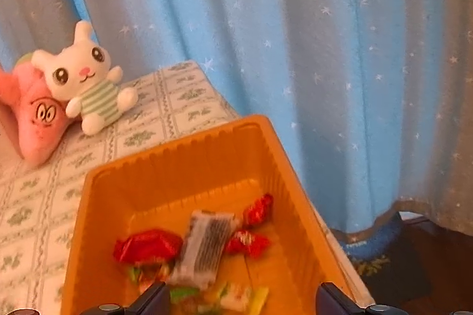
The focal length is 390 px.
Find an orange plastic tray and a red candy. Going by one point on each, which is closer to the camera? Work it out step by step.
Orange plastic tray: pixel (228, 165), depth ≈ 43.9 cm
Red candy: pixel (151, 247), depth ≈ 36.2 cm
Compare the depths: 36.2 < 43.9
Answer: red candy
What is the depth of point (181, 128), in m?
0.571
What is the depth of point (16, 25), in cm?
74.2
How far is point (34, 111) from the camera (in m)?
0.612
